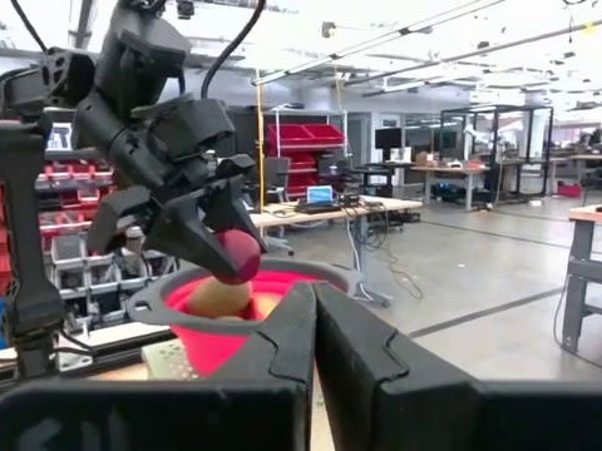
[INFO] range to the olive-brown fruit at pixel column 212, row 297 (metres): 0.414
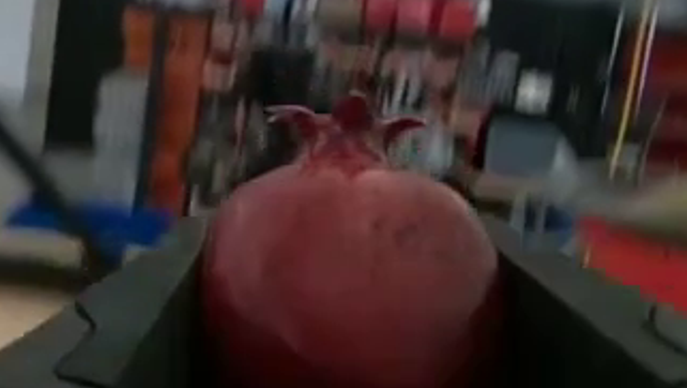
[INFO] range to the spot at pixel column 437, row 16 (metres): 2.353
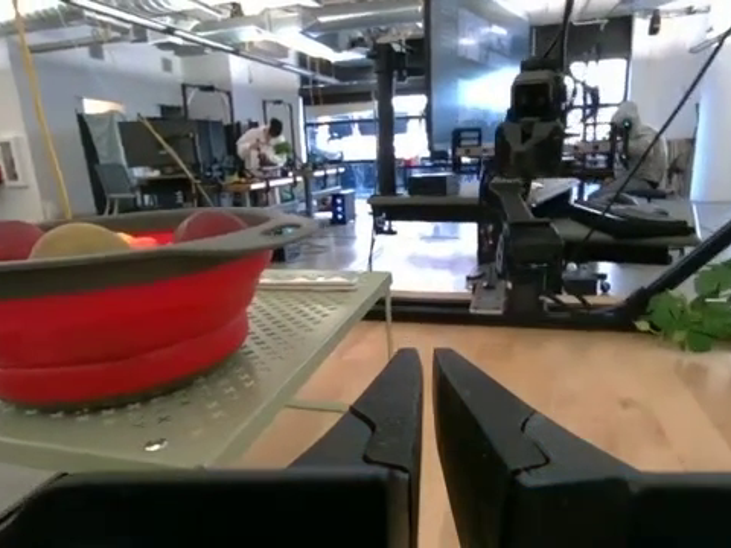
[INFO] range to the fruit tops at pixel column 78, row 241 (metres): 0.235
